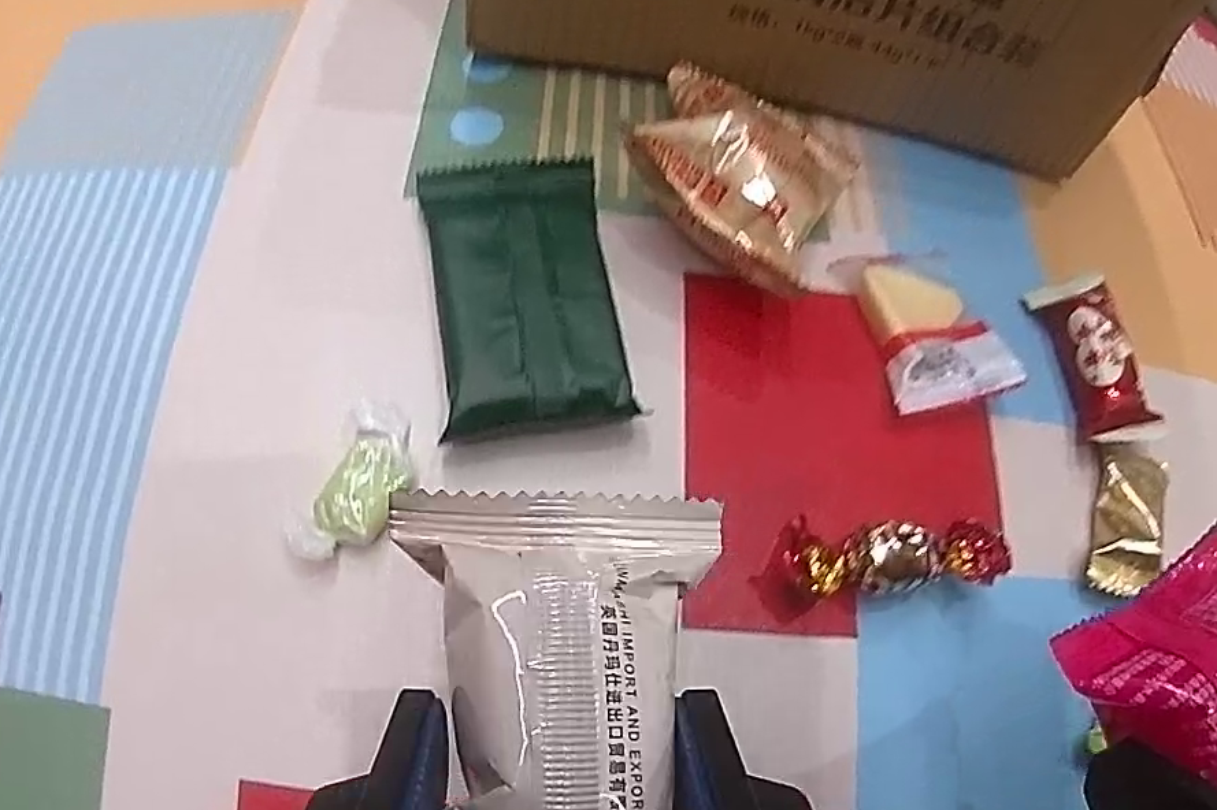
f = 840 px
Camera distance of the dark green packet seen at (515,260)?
Looks like 8.9 inches.
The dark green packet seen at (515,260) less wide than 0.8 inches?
No
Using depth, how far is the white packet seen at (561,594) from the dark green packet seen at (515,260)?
That's roughly 5.5 inches.
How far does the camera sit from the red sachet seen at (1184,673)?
About 4.2 inches from the camera.
